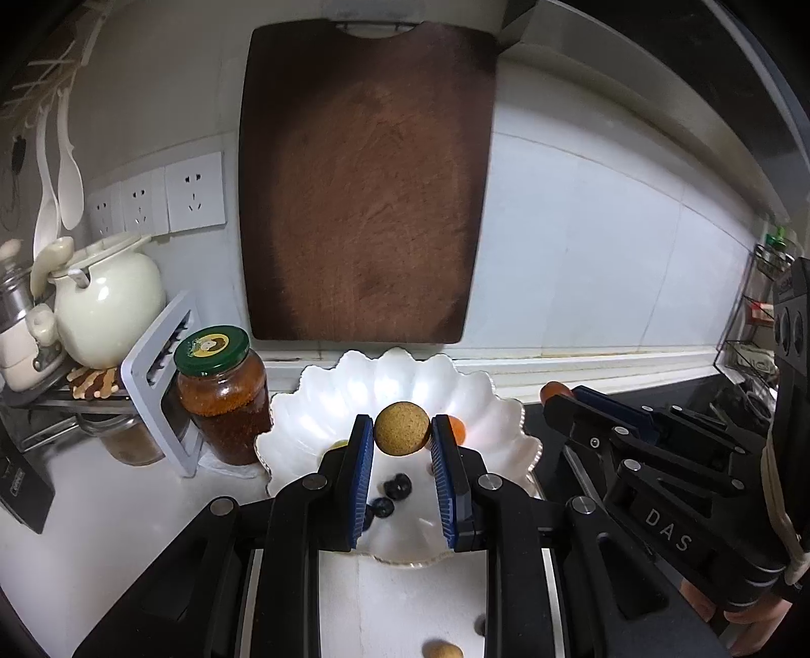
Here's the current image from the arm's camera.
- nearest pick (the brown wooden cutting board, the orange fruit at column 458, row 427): brown wooden cutting board
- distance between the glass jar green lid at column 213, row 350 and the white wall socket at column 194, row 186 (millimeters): 201
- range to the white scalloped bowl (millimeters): 340
